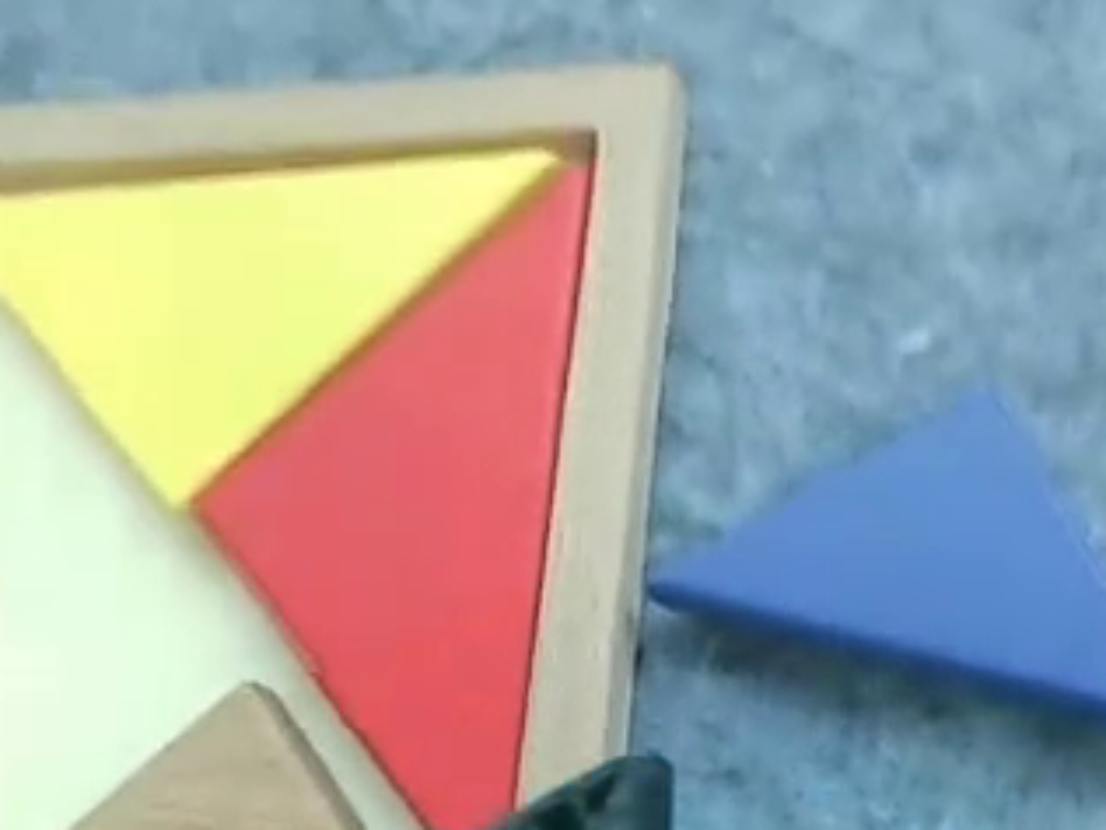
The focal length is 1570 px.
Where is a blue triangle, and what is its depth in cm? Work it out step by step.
Pixel: (939, 569)
Opposite edges: (920, 671), (993, 397)
Size in pixels = √((993 − 920)² + (671 − 397)²) = 284 px
Physical size ≈ 3.4 cm
Distance = focal length × physical size / size in pixels = 1570 × 3.4 / 284 = 18.8 cm
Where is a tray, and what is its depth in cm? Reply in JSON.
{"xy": [628, 362], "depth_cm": 19.8}
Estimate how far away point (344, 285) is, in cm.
20.9
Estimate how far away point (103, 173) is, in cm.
22.7
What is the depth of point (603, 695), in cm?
18.4
